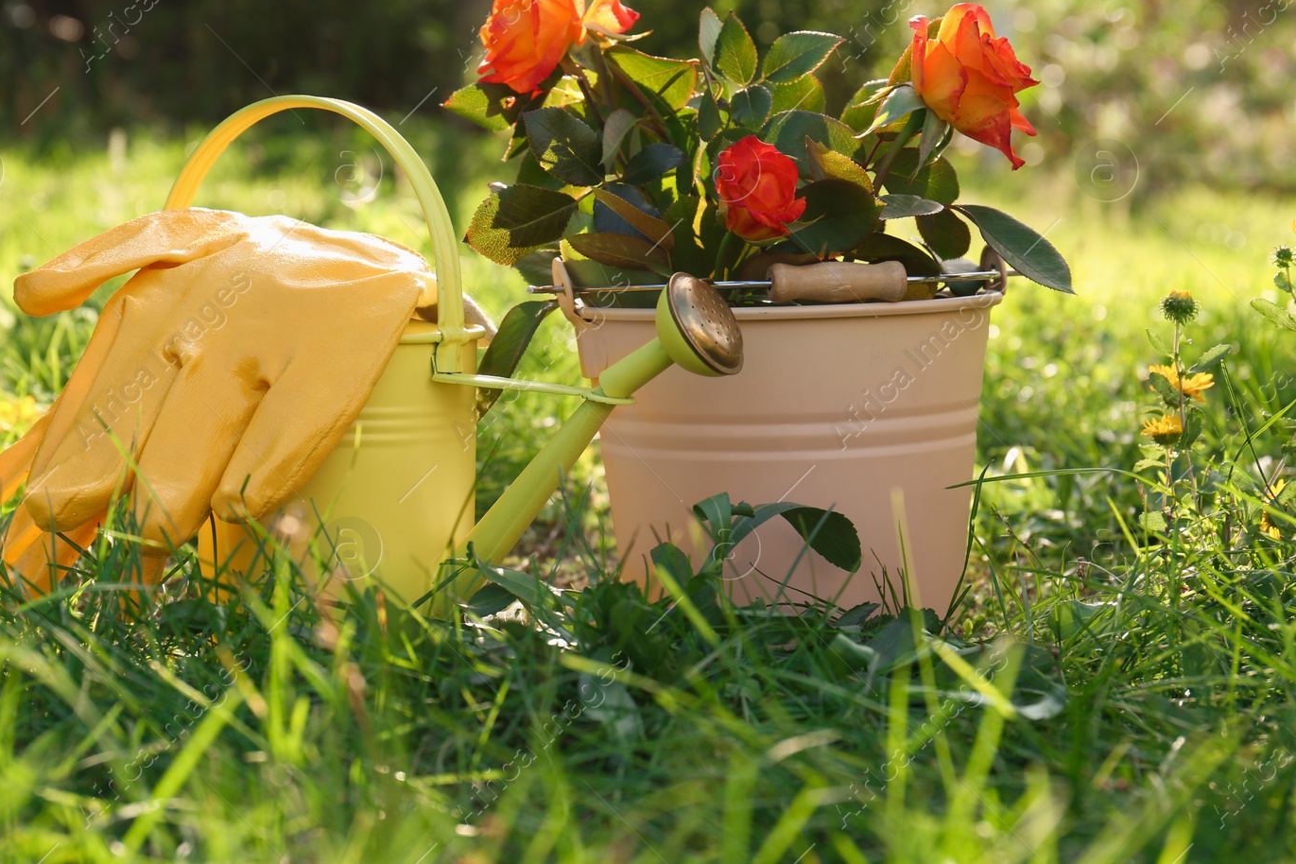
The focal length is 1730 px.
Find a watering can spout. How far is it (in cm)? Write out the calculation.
Position in the image: (673, 342)
Endpoints: (453, 588), (721, 297)
Apparent span = √((721 − 453)² + (588 − 297)²) = 396 px
Physical span ≈ 17.9 cm
Depth = focal length × physical span / apparent span = 1730 × 17.9 / 396 = 78.2 cm
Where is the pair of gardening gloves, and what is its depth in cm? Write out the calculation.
Position in the image: (199, 377)
Endpoints: (5, 536), (390, 241)
Apparent span = √((390 − 5)² + (536 − 241)²) = 485 px
Physical span ≈ 22.8 cm
Depth = focal length × physical span / apparent span = 1730 × 22.8 / 485 = 81.3 cm
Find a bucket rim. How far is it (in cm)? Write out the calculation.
Position in the image: (809, 311)
Endpoints: (579, 317), (1000, 302)
Apparent span = √((1000 − 579)² + (317 − 302)²) = 421 px
Physical span ≈ 19.2 cm
Depth = focal length × physical span / apparent span = 1730 × 19.2 / 421 = 78.9 cm
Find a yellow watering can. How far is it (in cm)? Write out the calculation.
Position in the image: (434, 418)
Endpoints: (216, 577), (683, 273)
Apparent span = √((683 − 216)² + (577 − 273)²) = 557 px
Physical span ≈ 26.3 cm
Depth = focal length × physical span / apparent span = 1730 × 26.3 / 557 = 81.7 cm
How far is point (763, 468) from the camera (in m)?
0.809
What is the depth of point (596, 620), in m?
0.736
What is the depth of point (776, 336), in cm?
79.7
